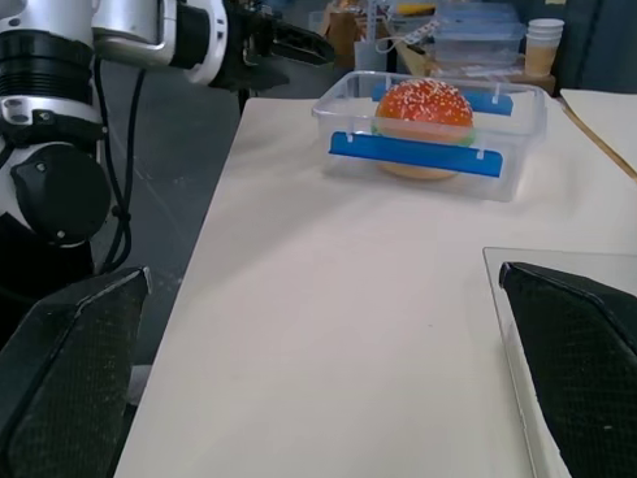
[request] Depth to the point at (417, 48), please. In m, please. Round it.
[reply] 1.34m
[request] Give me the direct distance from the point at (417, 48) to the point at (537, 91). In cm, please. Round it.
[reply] 91cm
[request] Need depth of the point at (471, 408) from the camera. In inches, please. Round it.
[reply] 11in
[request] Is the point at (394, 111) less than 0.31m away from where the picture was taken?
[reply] nope
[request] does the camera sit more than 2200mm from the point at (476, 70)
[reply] nope
